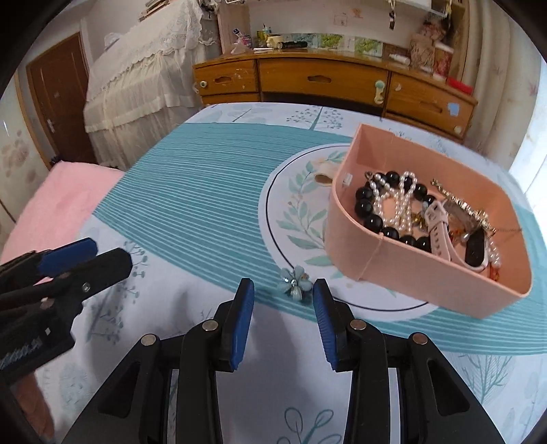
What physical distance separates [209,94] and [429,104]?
37.07 inches

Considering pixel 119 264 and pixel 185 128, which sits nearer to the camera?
pixel 119 264

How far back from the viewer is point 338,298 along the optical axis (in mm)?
133

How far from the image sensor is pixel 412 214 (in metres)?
0.166

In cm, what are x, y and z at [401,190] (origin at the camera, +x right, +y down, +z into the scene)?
(11.7, -4.4, 17.8)

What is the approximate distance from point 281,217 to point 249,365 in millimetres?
118

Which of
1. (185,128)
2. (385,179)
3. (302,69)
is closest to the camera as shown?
(385,179)

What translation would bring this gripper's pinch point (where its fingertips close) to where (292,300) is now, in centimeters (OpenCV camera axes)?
(0.6, 0.7, 0.5)

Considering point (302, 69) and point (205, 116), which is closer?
point (205, 116)

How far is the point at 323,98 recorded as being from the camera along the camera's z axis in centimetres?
67.5

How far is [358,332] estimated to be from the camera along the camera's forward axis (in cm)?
7.3

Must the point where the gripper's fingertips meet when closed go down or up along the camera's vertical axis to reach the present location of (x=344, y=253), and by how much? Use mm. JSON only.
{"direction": "up", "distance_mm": 25}

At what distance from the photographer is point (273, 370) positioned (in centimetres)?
10.8

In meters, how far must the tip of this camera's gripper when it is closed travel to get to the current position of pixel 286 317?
0.017

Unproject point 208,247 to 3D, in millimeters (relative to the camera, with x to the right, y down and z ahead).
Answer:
(-60, 10, 163)

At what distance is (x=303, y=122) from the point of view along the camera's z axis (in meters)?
0.285

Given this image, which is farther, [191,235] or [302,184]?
[302,184]

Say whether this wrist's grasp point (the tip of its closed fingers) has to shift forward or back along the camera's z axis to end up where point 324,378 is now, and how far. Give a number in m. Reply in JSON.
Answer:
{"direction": "back", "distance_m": 0.027}

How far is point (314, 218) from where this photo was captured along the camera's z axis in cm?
17.4

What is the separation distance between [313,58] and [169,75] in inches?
27.50

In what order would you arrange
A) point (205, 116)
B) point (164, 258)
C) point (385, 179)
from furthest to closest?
point (205, 116), point (385, 179), point (164, 258)

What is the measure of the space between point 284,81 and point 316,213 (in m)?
0.762

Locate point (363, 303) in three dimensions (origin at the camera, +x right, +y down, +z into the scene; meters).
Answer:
(0.055, 0.046, 0.129)

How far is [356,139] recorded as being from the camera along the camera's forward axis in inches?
6.55

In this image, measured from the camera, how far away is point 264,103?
35.0cm

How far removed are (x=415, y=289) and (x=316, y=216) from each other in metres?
0.100
